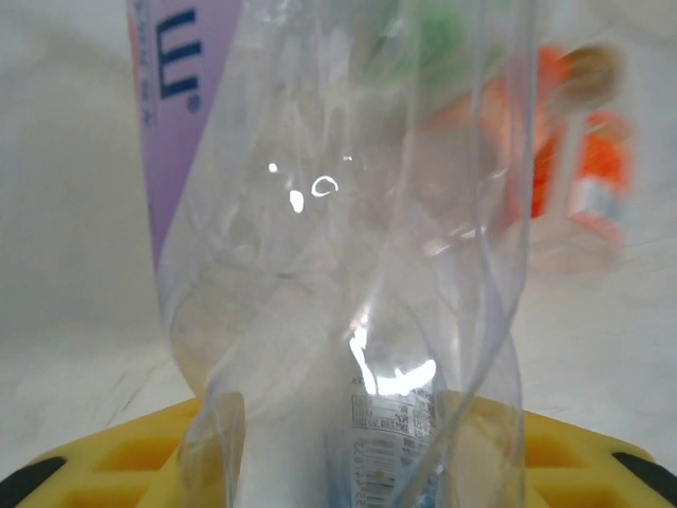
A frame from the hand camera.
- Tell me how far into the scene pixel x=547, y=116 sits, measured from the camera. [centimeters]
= 23.4
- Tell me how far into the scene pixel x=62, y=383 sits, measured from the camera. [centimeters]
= 16.6
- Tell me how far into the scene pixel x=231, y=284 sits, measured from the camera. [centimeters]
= 19.2
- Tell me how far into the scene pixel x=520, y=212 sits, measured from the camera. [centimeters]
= 25.3
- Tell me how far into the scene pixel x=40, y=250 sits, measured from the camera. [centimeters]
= 17.1
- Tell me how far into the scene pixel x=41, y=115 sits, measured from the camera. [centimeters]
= 17.9
